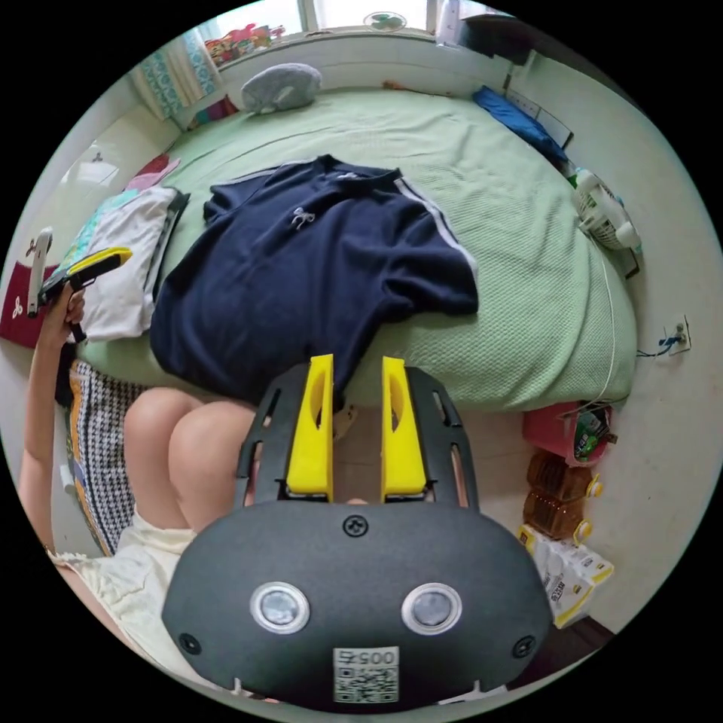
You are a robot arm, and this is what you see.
[request] How far back from the lens is the surface at (523,252)?
[reply] 0.291 metres.
[request] How far back from the lens is the surface at (541,412)?
[reply] 0.602 metres.
[request] How far back from the lens is the surface at (288,333)?
[reply] 0.292 metres.
[request] How far back from the lens is the surface at (285,208)?
[reply] 0.327 metres.
